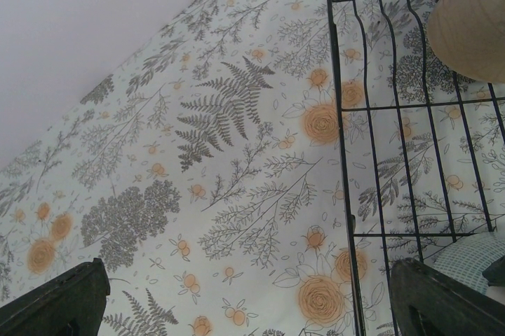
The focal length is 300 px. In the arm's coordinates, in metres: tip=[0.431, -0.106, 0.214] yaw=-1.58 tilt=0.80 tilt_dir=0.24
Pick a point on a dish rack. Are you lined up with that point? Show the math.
Dish rack: pixel (492, 99)
Spot straight below the gripper: (302, 274)
Error right in the image: about 0.187 m
Error up in the image: about 0.152 m
Image right, in the arm's axes = (cos(yaw), sin(yaw)) = (cos(-1.58), sin(-1.58)) = (-0.009, -1.000)
Image up, in the arm's axes = (-sin(yaw), cos(yaw)) = (1.000, -0.009)
Move = error right * image right + error up * image up = 0.187 * (-0.009, -1.000) + 0.152 * (1.000, -0.009) = (0.150, -0.188) m
Target = tip + move = (0.431, -0.106) + (0.150, -0.188) = (0.581, -0.294) m
Length of the move = sqrt(0.150^2 + (-0.188)^2) = 0.241 m
Lined up (within 0.02 m)? 0.241 >= 0.02, so no
